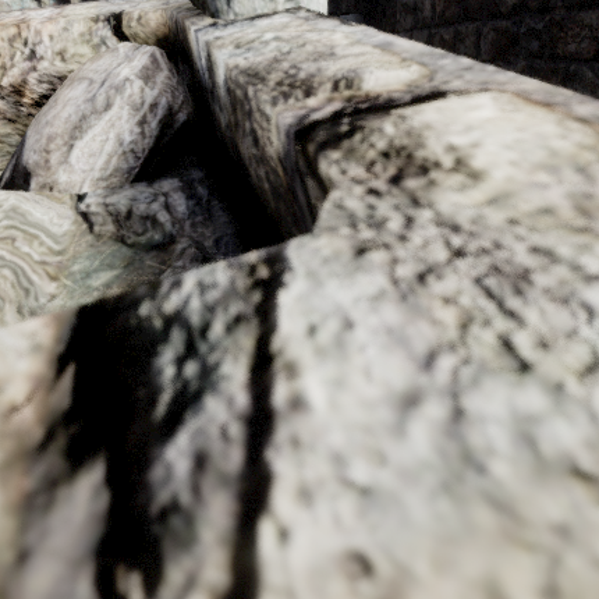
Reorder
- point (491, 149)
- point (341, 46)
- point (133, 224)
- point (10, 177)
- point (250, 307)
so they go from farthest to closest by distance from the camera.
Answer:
point (10, 177), point (133, 224), point (341, 46), point (491, 149), point (250, 307)

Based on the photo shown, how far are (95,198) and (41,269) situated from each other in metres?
0.21

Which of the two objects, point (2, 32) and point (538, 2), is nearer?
point (2, 32)

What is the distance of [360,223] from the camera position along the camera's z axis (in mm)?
231

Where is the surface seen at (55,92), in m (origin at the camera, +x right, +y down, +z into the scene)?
(-0.51, -0.44, 0.89)

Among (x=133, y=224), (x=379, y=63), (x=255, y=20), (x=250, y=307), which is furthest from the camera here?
(x=255, y=20)

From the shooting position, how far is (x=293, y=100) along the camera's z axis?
36 centimetres

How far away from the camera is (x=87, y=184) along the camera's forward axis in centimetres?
75

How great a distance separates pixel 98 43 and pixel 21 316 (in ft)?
2.23

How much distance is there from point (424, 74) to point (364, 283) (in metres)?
0.27

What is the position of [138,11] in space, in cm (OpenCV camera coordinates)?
(-33, -60, 86)

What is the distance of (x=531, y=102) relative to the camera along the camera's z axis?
0.30m

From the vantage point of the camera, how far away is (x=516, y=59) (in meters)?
5.01

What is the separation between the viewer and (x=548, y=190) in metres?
0.22

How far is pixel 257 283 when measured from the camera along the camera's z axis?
0.70 feet

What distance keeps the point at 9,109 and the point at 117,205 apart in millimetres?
448

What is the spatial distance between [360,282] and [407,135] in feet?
0.43

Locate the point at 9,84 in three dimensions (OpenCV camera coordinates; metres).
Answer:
(-0.59, -0.44, 0.86)

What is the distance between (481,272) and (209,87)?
64 cm

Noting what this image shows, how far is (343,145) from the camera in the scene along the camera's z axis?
0.92ft

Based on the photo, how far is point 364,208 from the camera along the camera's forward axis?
235 millimetres

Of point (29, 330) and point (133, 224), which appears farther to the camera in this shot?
point (133, 224)

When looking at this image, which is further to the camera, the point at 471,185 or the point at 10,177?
the point at 10,177
